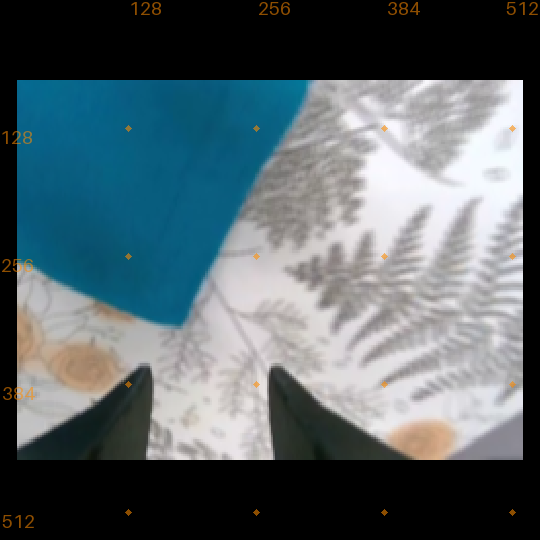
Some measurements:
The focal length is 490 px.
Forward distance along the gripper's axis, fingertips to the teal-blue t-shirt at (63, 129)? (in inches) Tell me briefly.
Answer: 2in from the fingertips.
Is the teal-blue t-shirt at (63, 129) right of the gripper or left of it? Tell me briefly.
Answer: Left!
